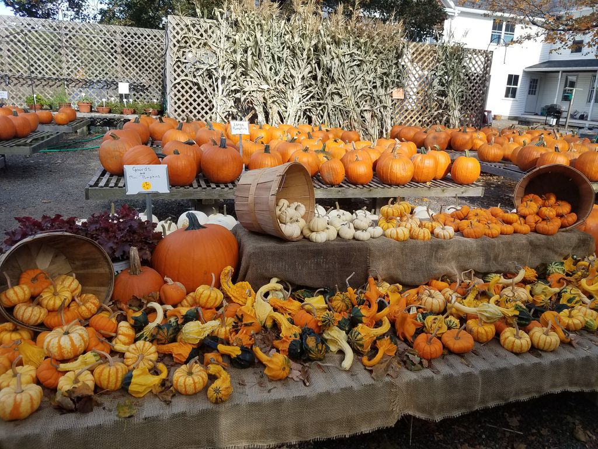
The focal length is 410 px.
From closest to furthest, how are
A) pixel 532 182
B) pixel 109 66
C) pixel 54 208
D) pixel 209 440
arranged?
pixel 209 440 → pixel 532 182 → pixel 54 208 → pixel 109 66

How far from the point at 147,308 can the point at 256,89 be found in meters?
7.43

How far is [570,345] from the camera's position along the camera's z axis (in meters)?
2.40

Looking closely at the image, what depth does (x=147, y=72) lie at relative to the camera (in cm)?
1307

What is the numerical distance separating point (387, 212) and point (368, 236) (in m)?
0.51

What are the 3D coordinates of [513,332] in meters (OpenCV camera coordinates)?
(1.20, 0.61, 2.32)

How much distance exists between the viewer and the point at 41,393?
168 cm

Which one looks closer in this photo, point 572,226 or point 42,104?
point 572,226

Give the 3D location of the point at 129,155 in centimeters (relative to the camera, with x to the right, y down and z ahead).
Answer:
(-171, -69, 416)

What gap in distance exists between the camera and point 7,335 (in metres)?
1.91

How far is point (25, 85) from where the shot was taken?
12.4 m

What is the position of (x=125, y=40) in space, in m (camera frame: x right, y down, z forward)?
(-5.23, -5.56, 12.48)

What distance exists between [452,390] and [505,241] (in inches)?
57.0

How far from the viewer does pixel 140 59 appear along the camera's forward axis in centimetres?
1296

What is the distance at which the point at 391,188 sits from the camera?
4805mm

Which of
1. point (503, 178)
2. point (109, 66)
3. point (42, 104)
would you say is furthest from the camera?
point (109, 66)

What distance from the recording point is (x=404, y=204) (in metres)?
3.39

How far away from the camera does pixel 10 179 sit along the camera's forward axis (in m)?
6.80

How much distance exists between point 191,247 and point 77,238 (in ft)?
2.12

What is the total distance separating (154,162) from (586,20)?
10122mm

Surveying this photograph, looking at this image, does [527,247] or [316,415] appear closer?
[316,415]

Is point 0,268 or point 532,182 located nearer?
point 0,268

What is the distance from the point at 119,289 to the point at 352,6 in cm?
1531
